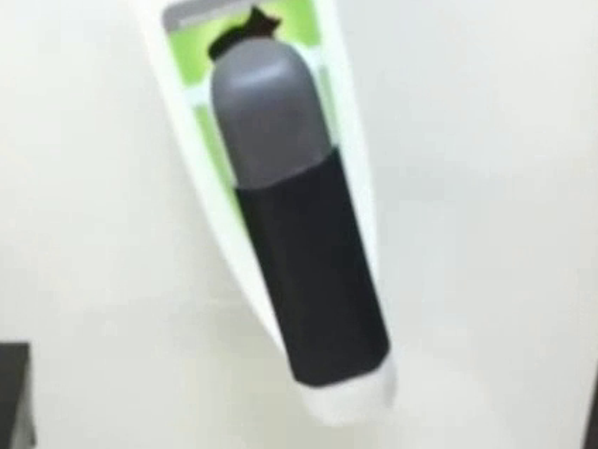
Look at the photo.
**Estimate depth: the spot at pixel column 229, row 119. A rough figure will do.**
7in.

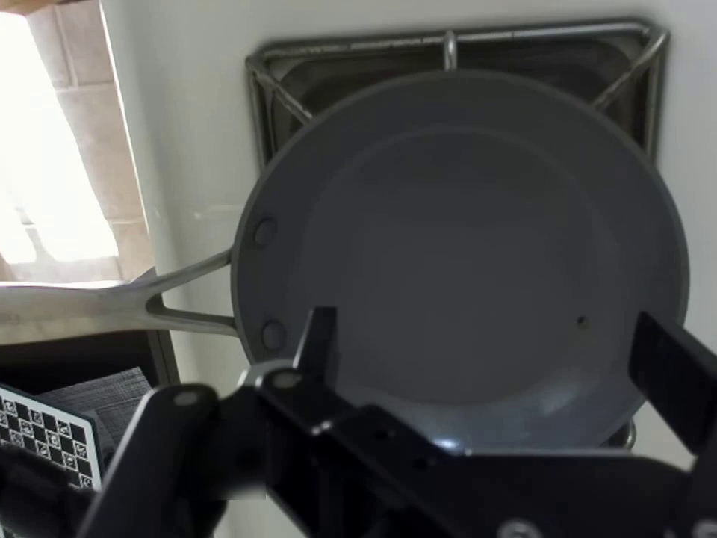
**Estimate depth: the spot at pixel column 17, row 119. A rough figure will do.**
52in.

